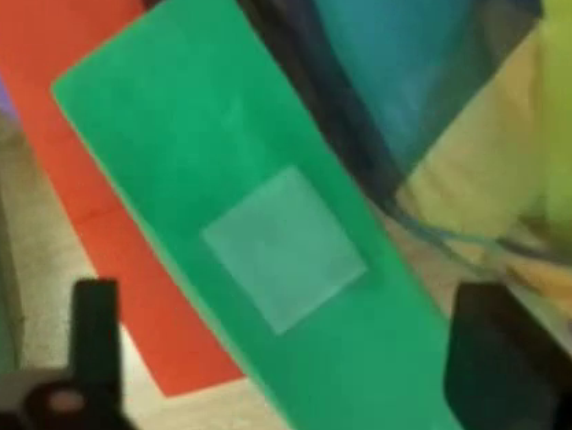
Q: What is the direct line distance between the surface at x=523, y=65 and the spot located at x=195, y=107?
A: 5.5 centimeters
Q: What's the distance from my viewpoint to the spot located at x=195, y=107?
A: 17.7 centimeters
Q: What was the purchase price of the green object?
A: The price of the green object cannot be determined from the photo.
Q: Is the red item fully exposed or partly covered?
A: Partly covered.
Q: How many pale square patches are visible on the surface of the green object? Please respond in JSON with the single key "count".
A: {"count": 1}
